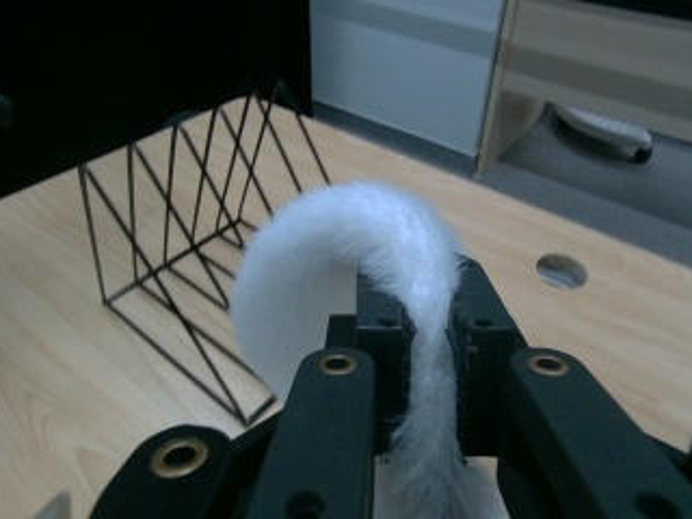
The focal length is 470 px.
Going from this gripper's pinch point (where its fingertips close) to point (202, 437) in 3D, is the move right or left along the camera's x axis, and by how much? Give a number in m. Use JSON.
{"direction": "left", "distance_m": 0.034}

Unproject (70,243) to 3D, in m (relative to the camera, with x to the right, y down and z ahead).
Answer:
(-0.281, -0.017, 0.497)

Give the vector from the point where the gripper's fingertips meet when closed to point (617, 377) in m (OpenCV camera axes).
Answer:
(0.201, 0.088, 0.250)

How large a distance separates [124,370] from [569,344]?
0.364 metres

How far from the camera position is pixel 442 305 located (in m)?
0.089

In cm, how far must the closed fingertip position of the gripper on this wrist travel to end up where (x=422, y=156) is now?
164.8

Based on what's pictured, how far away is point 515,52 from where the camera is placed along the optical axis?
4.420ft

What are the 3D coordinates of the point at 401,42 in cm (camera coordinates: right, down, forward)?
(18.4, -71.8, 153.8)

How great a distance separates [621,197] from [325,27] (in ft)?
3.935

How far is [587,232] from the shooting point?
1.627 feet

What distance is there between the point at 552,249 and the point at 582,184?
50.94 inches

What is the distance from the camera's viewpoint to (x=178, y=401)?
0.358 m

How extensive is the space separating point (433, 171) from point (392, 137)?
1.239m

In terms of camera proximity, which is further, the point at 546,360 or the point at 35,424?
the point at 35,424

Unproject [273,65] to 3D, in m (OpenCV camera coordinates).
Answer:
(-0.240, -0.649, 1.588)

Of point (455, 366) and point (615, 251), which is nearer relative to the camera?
point (455, 366)

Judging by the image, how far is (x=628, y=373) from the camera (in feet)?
1.197

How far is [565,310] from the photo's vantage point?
41.5 cm

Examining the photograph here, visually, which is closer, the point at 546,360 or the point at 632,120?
the point at 546,360

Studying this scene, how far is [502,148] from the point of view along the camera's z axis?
5.586ft

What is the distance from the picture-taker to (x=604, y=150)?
1.753 meters

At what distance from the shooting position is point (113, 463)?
0.324 metres

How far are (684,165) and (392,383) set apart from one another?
2.059 meters

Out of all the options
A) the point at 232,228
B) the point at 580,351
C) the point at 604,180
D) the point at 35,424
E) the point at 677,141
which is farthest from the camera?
the point at 677,141

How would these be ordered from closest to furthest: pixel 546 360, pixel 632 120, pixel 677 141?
pixel 546 360 → pixel 632 120 → pixel 677 141

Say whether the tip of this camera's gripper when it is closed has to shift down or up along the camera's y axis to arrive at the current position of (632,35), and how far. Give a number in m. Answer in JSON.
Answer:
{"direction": "up", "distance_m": 0.573}

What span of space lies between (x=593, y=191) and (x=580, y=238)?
124.4 cm
